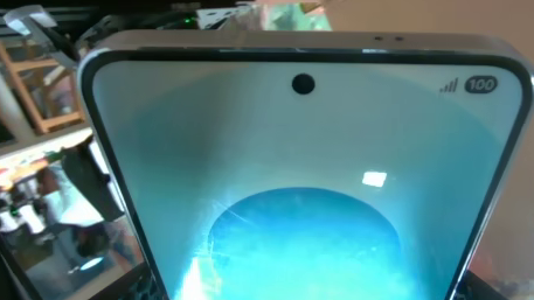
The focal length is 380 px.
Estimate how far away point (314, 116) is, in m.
0.062
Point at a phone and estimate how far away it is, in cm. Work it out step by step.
Pixel: (309, 147)
Endpoints: (122, 193), (498, 193)
Apparent span = 498 − 122 = 376 px
Real span ≈ 7.1 cm
Distance from the camera = focal length × real span / apparent span = 380 × 7.1 / 376 = 7.2 cm
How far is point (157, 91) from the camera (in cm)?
6.1
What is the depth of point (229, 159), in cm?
6.8
